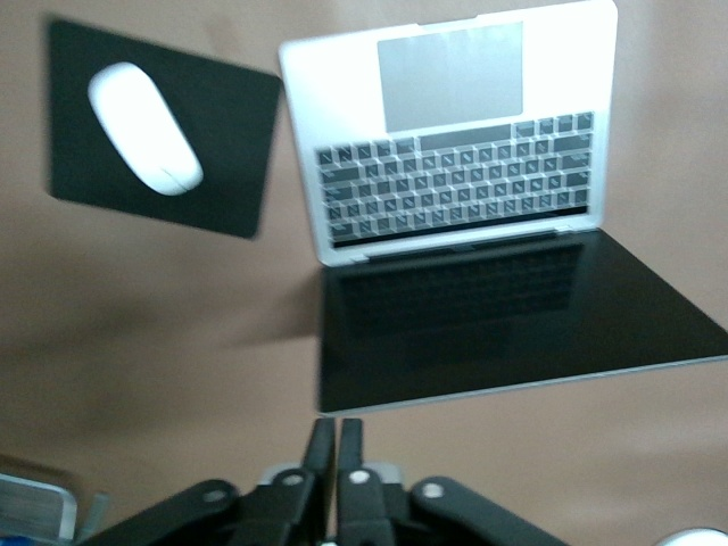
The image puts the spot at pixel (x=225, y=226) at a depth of 45 cm.
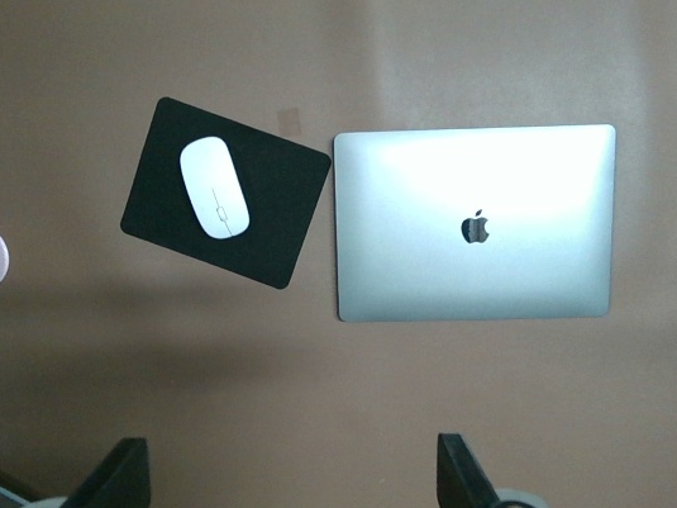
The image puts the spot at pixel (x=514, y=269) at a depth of 55 cm.
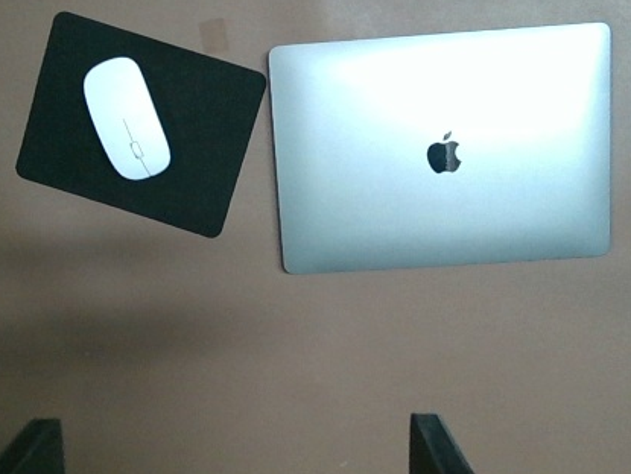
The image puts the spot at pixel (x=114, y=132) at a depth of 51 cm.
